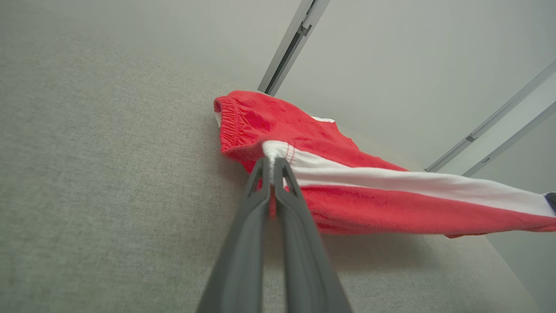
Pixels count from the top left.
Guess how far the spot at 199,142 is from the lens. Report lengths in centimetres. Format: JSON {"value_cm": 21.8}
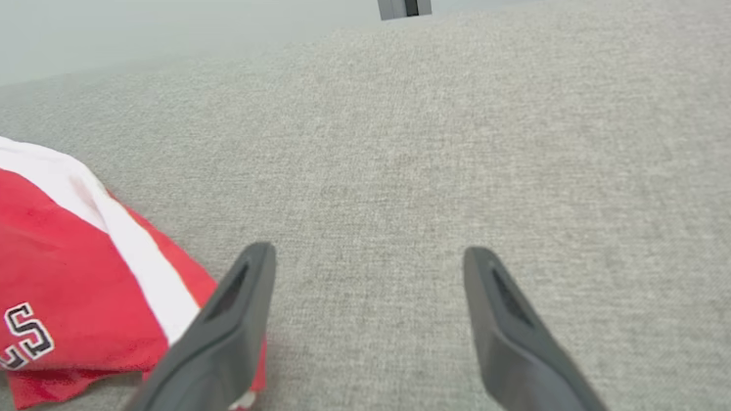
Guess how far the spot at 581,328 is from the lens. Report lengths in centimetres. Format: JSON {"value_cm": 13.5}
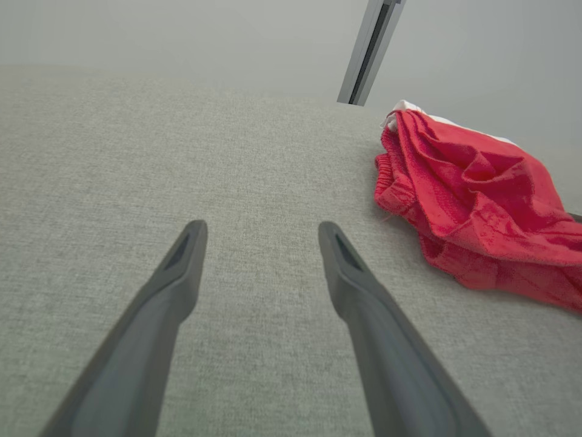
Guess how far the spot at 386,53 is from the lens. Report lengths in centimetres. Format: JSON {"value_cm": 64.4}
